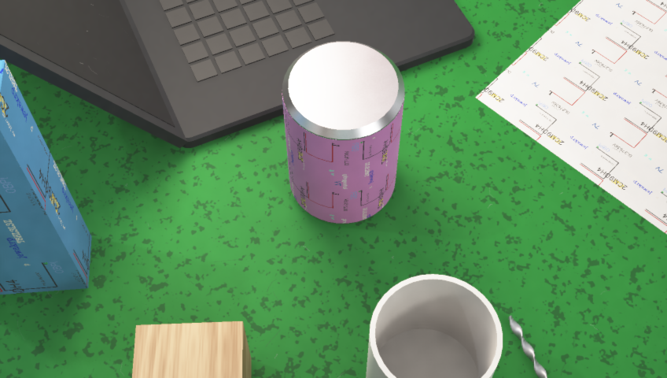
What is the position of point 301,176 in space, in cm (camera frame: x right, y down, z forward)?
(-2.1, -0.8, 58.2)

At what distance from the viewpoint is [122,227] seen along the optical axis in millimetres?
617

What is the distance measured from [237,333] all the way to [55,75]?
0.186 metres

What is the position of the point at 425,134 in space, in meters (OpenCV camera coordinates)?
(0.067, -0.040, 0.656)

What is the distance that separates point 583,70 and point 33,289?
1.398 feet

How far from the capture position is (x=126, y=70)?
62.2cm

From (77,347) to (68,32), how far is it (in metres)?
0.201

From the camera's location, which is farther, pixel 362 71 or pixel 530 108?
pixel 530 108

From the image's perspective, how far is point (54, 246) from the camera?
540mm

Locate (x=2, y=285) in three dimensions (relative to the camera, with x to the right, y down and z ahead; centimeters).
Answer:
(-21.2, 6.2, 57.9)

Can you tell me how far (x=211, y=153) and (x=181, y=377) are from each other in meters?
0.198

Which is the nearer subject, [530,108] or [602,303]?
[602,303]

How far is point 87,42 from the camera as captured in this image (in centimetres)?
59.5

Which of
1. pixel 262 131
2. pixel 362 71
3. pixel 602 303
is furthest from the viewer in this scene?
pixel 262 131

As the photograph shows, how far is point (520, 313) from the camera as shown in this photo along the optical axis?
1.914 feet

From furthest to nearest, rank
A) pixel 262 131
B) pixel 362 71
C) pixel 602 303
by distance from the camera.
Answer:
1. pixel 262 131
2. pixel 602 303
3. pixel 362 71

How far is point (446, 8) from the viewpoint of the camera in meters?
0.702

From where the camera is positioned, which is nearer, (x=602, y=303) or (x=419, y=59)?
(x=602, y=303)

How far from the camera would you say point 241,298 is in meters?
0.590

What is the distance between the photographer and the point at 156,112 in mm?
622

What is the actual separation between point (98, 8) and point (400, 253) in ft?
0.914

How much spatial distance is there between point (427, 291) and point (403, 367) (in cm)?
6.3

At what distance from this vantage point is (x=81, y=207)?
0.625 meters
